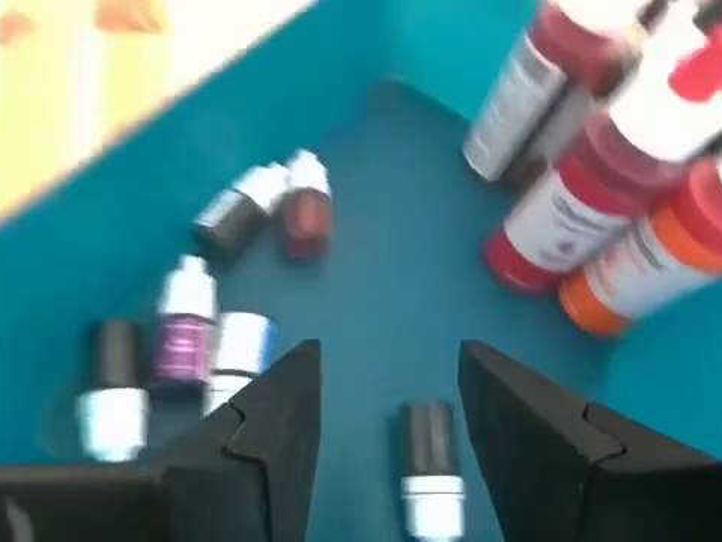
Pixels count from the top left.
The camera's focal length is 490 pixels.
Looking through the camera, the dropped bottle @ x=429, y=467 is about 6 inches away.
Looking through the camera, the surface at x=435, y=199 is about 9 inches away.
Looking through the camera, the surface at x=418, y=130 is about 10 inches away.
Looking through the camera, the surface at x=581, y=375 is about 8 inches away.
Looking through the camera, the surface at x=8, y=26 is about 9 inches away.
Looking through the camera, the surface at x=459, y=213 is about 9 inches away.
